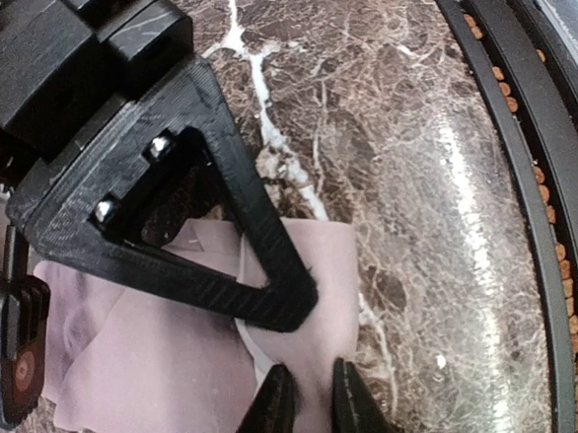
| gripper approach distance the cloth located at (138, 361) (m) | 0.017 |
| the cloth located at (138, 361) left/right of gripper | left |
